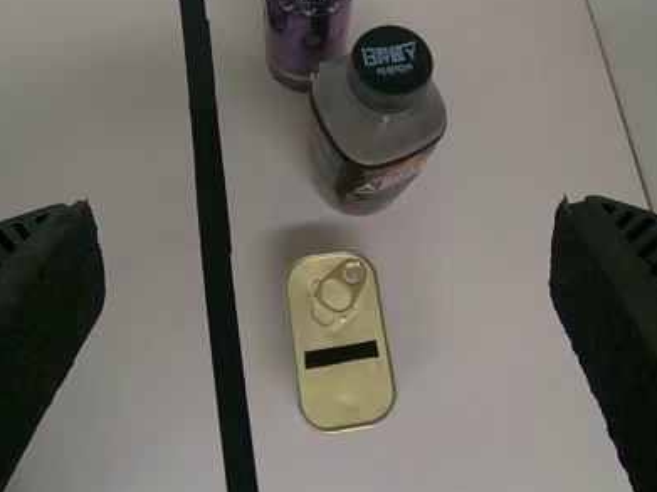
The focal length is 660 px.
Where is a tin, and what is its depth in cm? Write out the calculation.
Pixel: (345, 378)
Edges: (329, 254), (350, 429)
Apparent size = √((350 - 329)² + (429 - 254)²) = 176 px
True size ≈ 10.0 cm
Distance = focal length × true size / apparent size = 660 × 10.0 / 176 = 37.5 cm
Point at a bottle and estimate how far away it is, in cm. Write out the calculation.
Pixel: (378, 125)
Edges: (311, 128), (446, 111)
Apparent size = √((446 - 311)² + (128 - 111)²) = 136 px
True size ≈ 7.3 cm
Distance = focal length × true size / apparent size = 660 × 7.3 / 136 = 35.4 cm
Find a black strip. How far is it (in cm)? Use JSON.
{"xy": [241, 471], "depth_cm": 39.5}
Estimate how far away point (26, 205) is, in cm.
43.2
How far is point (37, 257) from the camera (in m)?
0.091
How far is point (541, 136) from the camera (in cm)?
49.4
